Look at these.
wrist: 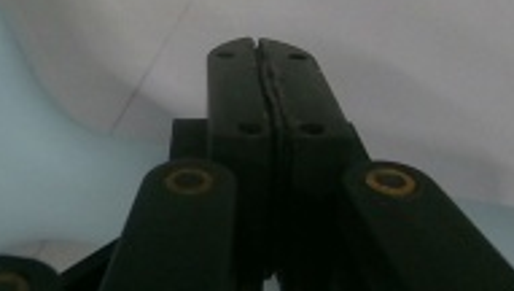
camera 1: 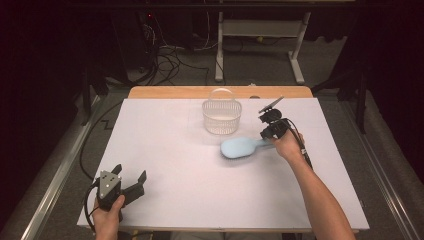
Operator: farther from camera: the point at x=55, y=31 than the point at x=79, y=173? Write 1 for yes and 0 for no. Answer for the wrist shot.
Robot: 1
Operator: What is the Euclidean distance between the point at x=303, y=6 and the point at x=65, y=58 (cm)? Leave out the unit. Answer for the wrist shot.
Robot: 5.7
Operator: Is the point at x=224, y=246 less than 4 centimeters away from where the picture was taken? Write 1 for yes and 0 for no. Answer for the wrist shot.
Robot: 0
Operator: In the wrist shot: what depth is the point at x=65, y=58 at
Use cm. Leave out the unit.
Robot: 13.2
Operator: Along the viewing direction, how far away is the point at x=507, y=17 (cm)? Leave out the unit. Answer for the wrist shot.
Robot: 14.2
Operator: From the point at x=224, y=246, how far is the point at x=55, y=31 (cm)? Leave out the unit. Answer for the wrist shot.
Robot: 8.9
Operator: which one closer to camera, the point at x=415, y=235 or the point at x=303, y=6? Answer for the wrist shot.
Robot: point at x=415, y=235
